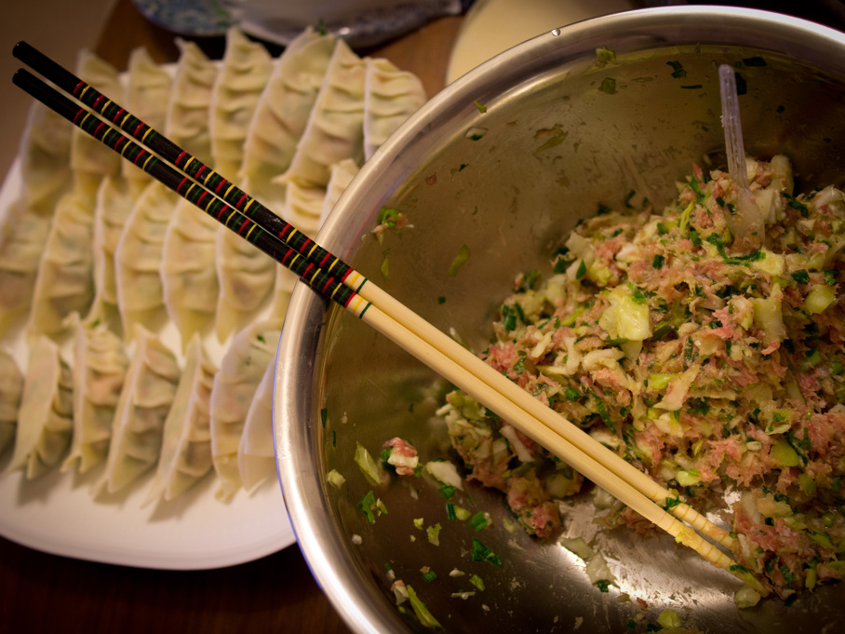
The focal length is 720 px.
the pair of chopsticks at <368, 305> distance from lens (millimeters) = 181
